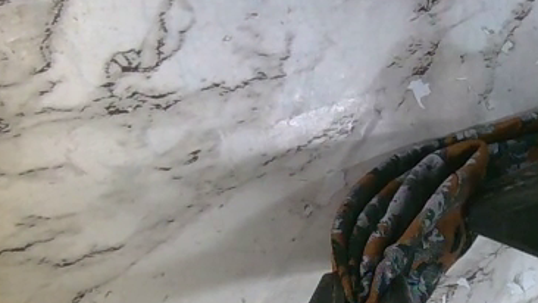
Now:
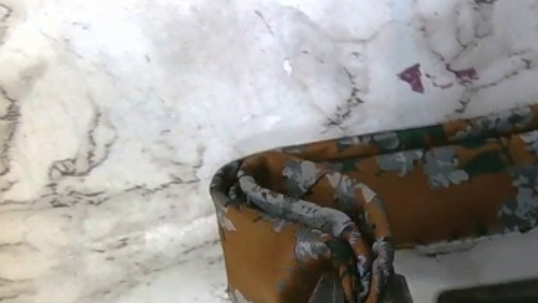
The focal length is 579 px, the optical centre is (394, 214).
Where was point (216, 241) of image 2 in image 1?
[299, 148]
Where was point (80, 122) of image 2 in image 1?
[149, 1]
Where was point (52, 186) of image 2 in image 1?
[108, 86]
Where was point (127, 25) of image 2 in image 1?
out of view
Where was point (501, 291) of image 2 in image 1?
moved
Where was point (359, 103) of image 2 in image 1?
out of view
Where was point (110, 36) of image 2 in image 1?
out of view
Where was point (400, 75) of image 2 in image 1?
out of view
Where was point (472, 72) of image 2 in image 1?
out of view
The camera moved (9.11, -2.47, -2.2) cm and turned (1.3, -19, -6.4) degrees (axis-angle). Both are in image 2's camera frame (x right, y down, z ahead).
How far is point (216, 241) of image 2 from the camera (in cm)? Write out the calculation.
In image 1: (299, 148)
Lens distortion: small
Without the rotation = (299, 148) rotated by (-1.3, 19, 6.4) degrees = (500, 162)
Parallax in x = 500 − 216 = 284 px
Pixels from centre = 500 − 394 = 106 px
Depth = (focal length × move right − pixels from centre × move ahead) ÷ parallax = (579 × 9.11 − 106 × (-2.2)) ÷ 284 = (5274.69 − (-233.2)) ÷ 284 = 5507.89 ÷ 284 = 19.4 cm
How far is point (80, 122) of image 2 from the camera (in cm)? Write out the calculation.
In image 1: (149, 1)
Lens distortion: small
Without the rotation = (149, 1) rotated by (-1.3, 19, 6.4) degrees = (377, 17)
Parallax in x = 377 − 80 = 297 px
Pixels from centre = 377 − 394 = -17 px
Depth = (focal length × move right − pixels from centre × move ahead) ÷ parallax = (579 × 9.11 − (-17) × (-2.2)) ÷ 297 = (5274.69 − 37.4) ÷ 297 = 5237.29 ÷ 297 = 17.6 cm
